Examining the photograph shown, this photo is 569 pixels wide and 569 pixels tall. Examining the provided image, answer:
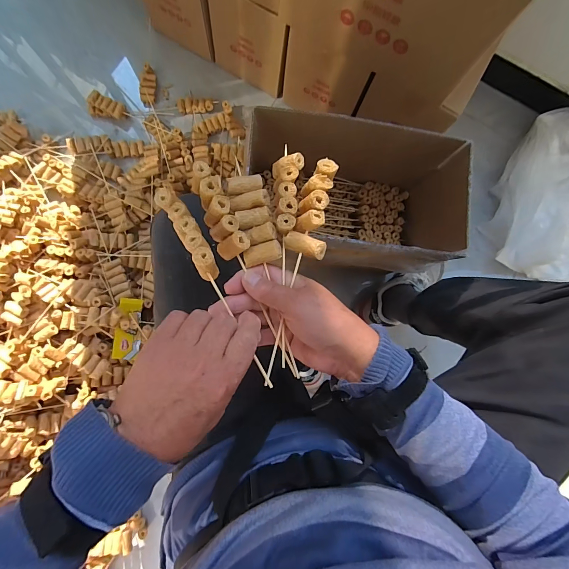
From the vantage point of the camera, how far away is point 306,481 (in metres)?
0.30

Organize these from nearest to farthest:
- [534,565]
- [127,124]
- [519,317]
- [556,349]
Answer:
[534,565] < [556,349] < [519,317] < [127,124]

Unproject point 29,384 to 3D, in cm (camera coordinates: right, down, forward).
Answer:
(-47.2, 18.5, 58.8)

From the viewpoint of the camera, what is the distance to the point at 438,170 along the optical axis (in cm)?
61.7

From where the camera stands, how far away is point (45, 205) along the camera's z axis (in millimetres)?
687

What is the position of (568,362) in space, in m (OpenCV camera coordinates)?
(0.312, 0.085, 0.359)

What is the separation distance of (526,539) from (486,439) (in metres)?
0.07

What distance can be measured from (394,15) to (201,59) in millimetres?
550

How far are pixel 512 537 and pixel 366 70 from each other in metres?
0.75

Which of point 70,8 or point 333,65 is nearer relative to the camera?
point 333,65

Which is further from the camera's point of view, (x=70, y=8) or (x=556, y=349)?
(x=70, y=8)

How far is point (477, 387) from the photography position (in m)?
0.41

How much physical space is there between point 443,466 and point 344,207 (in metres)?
0.56

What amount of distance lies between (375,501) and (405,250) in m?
0.36

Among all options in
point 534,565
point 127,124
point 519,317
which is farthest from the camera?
point 127,124

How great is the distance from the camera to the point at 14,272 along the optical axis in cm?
60.9

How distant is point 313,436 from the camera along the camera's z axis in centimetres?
34.3

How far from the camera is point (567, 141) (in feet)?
2.84

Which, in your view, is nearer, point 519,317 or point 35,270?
point 519,317

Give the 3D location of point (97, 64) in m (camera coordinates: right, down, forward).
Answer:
(-0.509, -0.598, 0.841)

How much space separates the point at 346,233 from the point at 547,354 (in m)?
0.44

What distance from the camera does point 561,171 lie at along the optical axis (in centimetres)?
82.3

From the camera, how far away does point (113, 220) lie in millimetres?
727
